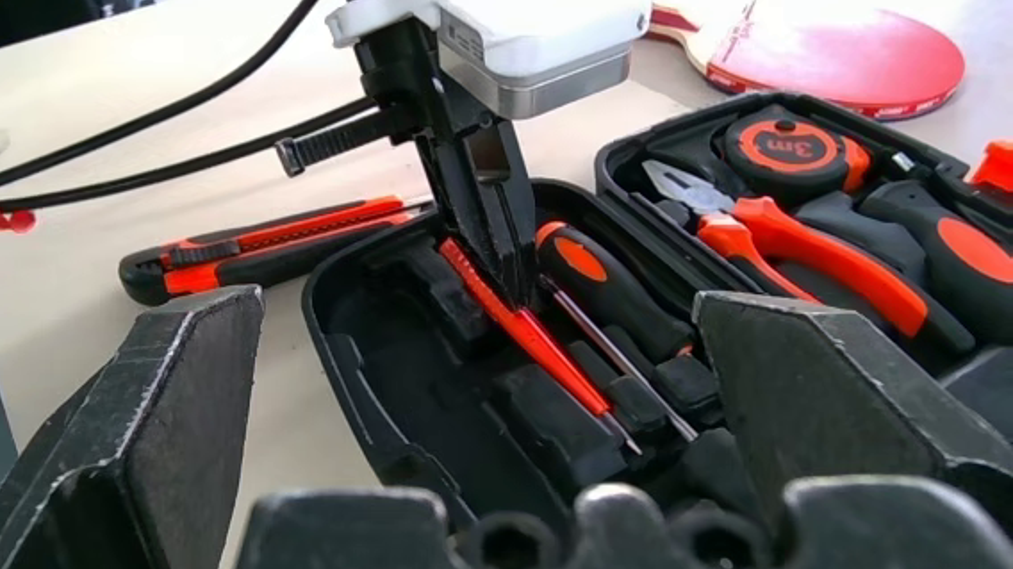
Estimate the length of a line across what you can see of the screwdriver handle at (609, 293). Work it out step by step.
True size ≈ 2.3 cm
Edges: (590, 315), (630, 272)
Apparent size = √((630 − 590)² + (315 − 272)²) = 59 px
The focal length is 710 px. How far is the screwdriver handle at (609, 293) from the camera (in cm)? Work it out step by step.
Depth = focal length × true size ÷ apparent size = 710 × 2.3 ÷ 59 = 27.7 cm
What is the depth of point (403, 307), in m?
0.286
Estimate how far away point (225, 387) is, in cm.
8.5
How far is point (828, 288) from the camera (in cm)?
26.3
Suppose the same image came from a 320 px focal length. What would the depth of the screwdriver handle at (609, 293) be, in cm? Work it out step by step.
Depth = focal length × true size ÷ apparent size = 320 × 2.3 ÷ 59 = 12.5 cm
